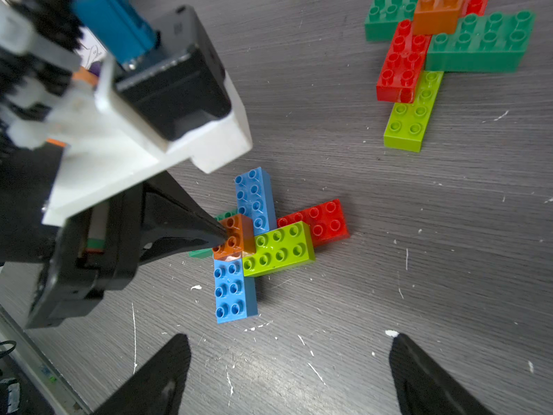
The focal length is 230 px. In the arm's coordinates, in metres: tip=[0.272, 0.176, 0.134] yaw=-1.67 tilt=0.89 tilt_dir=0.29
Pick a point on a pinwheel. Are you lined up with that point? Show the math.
Pinwheel: at (279, 249)
Spot straight below the gripper: (355, 321)
Gap right in the image ≈ -0.047 m
Gap up in the image ≈ 0.053 m
Image right, in the arm's axes = (cos(yaw), sin(yaw)) = (cos(-1.67), sin(-1.67)) = (-0.099, -0.995)
Image up, in the arm's axes = (-sin(yaw), cos(yaw)) = (0.995, -0.099)
Move = gap right × image right + gap up × image up = -0.047 × (-0.099, -0.995) + 0.053 × (0.995, -0.099) = (0.057, 0.042) m
Target = tip + move = (0.272, 0.176) + (0.057, 0.042) = (0.329, 0.218) m
Distance to move = √(0.057² + 0.042²) = 0.071 m
Lined up (within 0.02 m)? 0.071 ≥ 0.02, so no
